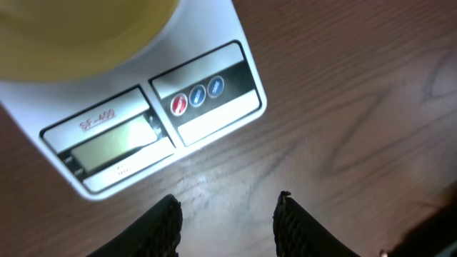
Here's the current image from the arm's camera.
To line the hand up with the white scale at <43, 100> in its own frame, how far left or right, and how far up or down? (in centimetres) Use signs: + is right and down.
(-11.0, -2.7)
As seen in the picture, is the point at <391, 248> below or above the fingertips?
below
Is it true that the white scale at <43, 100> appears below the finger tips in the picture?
no
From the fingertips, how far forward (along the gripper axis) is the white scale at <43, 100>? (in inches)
2.3
